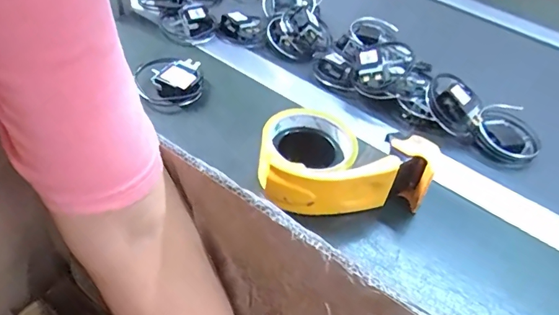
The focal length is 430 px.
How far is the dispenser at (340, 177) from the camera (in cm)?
43.2
